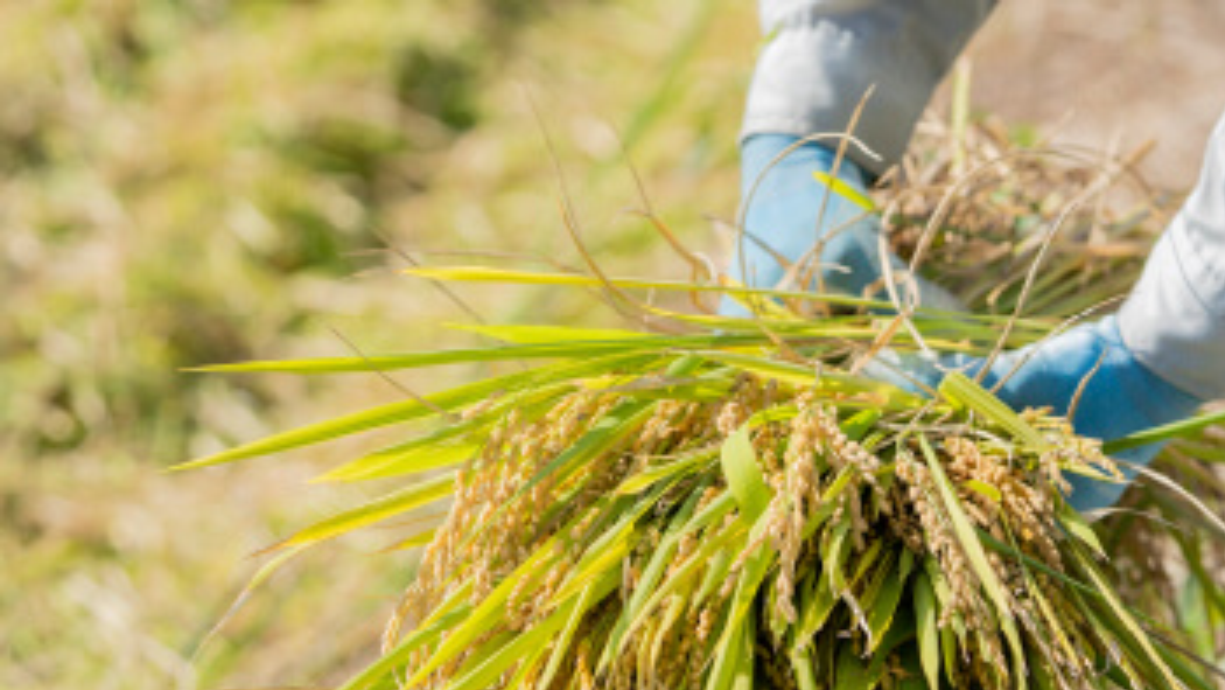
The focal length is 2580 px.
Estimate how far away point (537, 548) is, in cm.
99.8
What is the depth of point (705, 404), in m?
1.02
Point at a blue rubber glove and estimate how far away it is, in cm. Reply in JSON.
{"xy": [1072, 390], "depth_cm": 106.6}
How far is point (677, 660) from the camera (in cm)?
97.4
